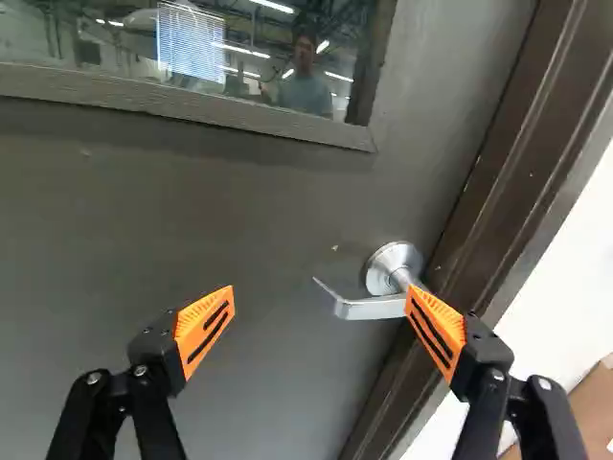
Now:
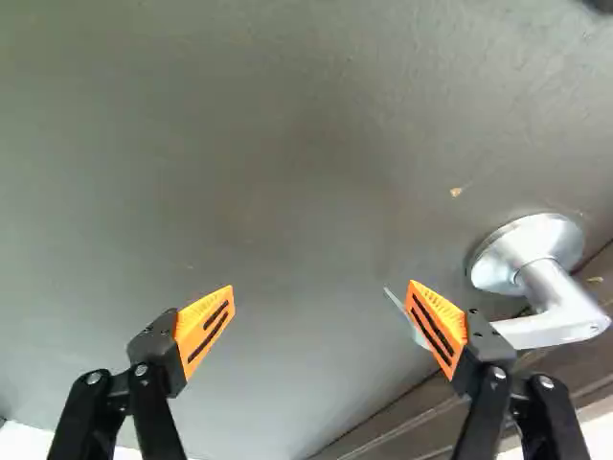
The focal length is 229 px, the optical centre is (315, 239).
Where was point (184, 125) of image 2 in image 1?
[158, 260]
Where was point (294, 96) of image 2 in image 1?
[227, 228]
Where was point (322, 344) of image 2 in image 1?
[296, 372]
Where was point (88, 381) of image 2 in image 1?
on the gripper
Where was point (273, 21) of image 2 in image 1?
[204, 198]
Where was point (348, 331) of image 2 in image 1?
[311, 354]
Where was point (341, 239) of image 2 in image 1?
[282, 294]
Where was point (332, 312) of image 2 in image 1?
[295, 345]
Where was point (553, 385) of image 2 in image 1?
on the gripper
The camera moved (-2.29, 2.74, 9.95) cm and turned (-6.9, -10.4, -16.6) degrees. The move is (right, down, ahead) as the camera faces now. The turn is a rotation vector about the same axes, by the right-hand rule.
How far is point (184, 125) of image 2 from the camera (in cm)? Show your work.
Match in image 1: (158, 260)
Lens distortion: small
Without the rotation = (158, 260) rotated by (6.9, 10.4, 16.6) degrees = (216, 196)
Parallax in y = 196 - 125 = 71 px
Pixels from centre = 196 - 239 = -43 px
Depth = (focal length · move down - pixels from centre · move ahead) / parallax = (229 · 2.74 - (-43) · 9.95) / 71 = (627.46 - (-427.85)) / 71 = 1055.31 / 71 = 14.9 cm
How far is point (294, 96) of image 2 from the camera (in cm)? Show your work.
Match in image 1: (227, 228)
Lens distortion: small
Without the rotation = (227, 228) rotated by (6.9, 10.4, 16.6) degrees = (281, 183)
Parallax in y = 183 - 96 = 87 px
Pixels from centre = 183 - 239 = -56 px
Depth = (focal length · move down - pixels from centre · move ahead) / parallax = (229 · 2.74 - (-56) · 9.95) / 87 = (627.46 - (-557.2)) / 87 = 1184.66 / 87 = 13.6 cm
